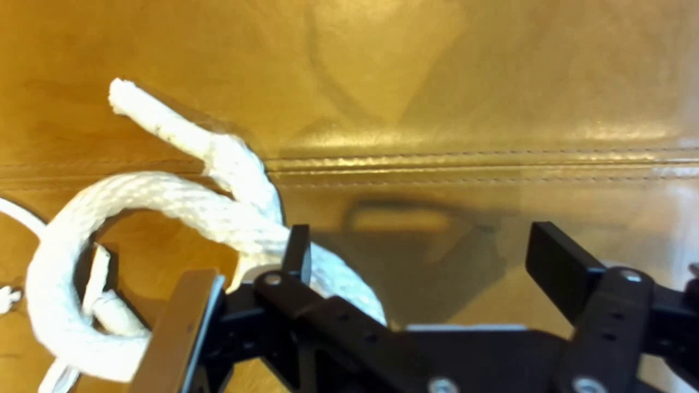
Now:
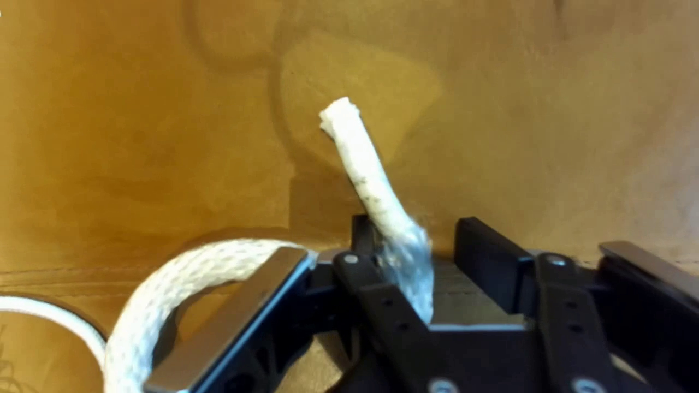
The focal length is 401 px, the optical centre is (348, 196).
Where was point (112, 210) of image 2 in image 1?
[53, 111]
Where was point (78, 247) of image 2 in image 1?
[25, 145]
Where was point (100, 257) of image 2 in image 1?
[45, 154]
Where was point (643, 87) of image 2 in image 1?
out of view
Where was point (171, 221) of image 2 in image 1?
[107, 120]
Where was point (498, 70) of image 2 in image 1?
out of view
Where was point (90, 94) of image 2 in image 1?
out of view
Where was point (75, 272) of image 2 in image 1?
[24, 168]
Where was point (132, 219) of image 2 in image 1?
[71, 119]
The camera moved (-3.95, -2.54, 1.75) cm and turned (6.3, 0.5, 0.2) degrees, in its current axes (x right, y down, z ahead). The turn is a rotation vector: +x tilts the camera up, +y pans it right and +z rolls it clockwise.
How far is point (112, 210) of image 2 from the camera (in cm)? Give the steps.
Match in image 1: (53, 111)
Lens distortion: small
Without the rotation = (53, 111) rotated by (-6.3, -0.5, -0.2) degrees = (52, 157)
Parallax in x = 52 - 112 = -60 px
Pixels from centre = 52 - 348 = -296 px
Depth = (focal length × move right - pixels from centre × move ahead) / parallax = (401 × (-3.95) - (-296) × 1.75) / (-60) = (-1583.95 - (-518)) / (-60) = -1065.95 / (-60) = 17.8 cm
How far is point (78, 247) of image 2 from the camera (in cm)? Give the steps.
Match in image 1: (25, 145)
Lens distortion: small
Without the rotation = (25, 145) rotated by (-6.3, -0.5, -0.2) degrees = (22, 190)
Parallax in y = 190 - 247 = -57 px
Pixels from centre = 190 - 196 = -6 px
Depth = (focal length × move down - pixels from centre × move ahead) / parallax = (401 × (-2.54) - (-6) × 1.75) / (-57) = (-1018.54 - (-10.5)) / (-57) = -1008.04 / (-57) = 17.7 cm
